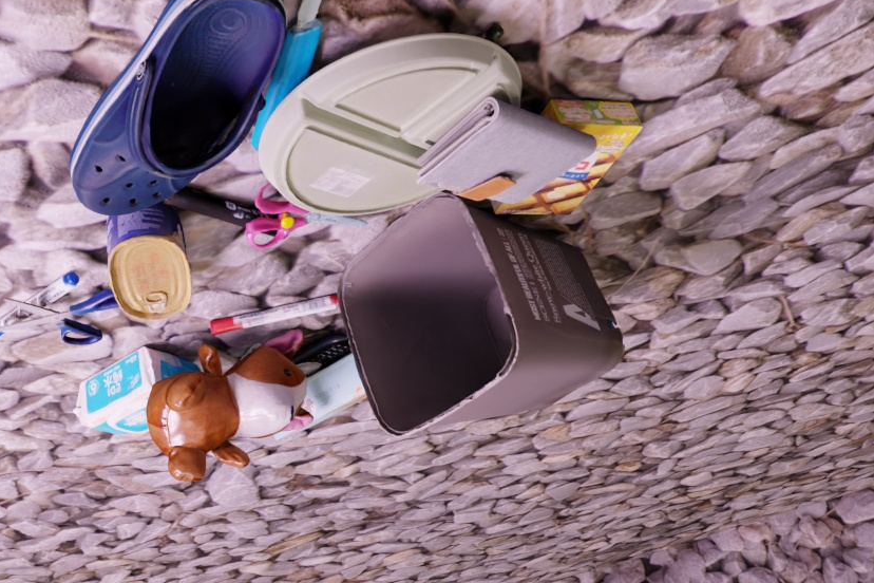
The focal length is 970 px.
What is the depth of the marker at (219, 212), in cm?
89.0
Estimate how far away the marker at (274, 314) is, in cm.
106.9
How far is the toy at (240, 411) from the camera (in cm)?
106.5
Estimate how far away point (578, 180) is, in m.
0.889
